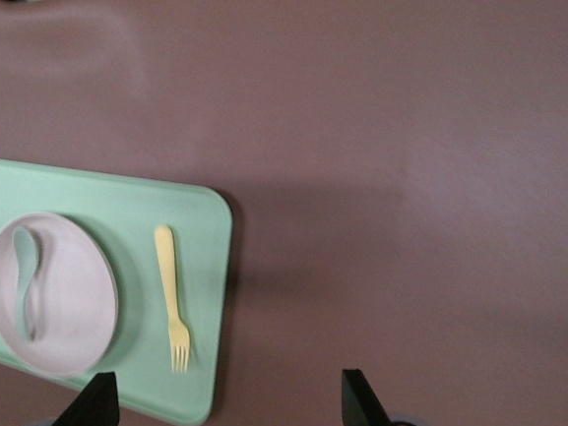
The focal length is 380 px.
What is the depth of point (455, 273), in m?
0.331
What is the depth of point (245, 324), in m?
0.399
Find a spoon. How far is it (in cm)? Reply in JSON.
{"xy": [27, 246], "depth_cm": 45.2}
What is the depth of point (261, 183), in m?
0.377
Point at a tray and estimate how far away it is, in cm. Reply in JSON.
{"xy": [118, 209], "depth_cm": 42.9}
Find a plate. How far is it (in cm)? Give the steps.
Pixel: (72, 294)
Edges: (14, 219), (88, 367)
Size in the image = sqrt((88 - 14)**2 + (367 - 219)**2) = 165 px
Physical size ~ 19.7 cm
Depth = focal length * physical size / size in the image = 380 * 19.7 / 165 = 45.4 cm
